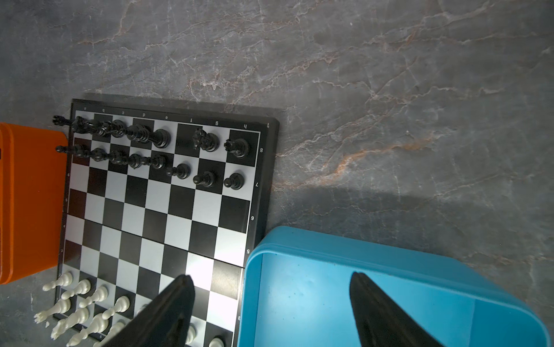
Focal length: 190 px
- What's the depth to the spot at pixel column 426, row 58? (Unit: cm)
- about 16.8 centimeters
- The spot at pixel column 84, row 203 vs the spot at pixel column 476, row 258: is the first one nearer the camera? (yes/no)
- no
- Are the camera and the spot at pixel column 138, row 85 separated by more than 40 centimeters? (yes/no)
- no
